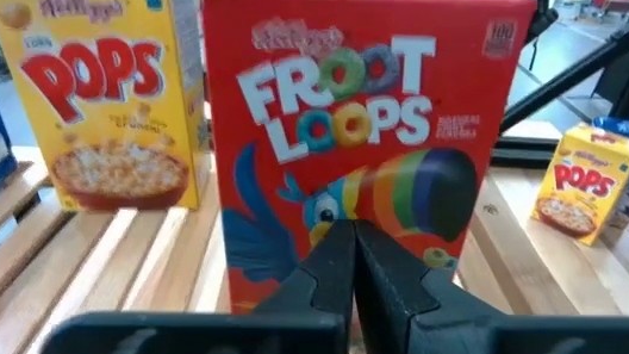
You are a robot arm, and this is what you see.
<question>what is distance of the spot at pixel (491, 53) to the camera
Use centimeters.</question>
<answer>About 9.1cm</answer>
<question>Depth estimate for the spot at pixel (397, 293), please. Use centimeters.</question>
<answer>About 6.5cm</answer>
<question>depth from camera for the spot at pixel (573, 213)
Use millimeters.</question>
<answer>About 445mm</answer>
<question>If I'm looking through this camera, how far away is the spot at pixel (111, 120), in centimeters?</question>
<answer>About 18.1cm</answer>
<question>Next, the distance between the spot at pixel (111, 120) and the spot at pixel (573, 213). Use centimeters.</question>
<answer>About 48.4cm</answer>
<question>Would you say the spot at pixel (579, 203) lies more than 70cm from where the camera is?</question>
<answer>No</answer>
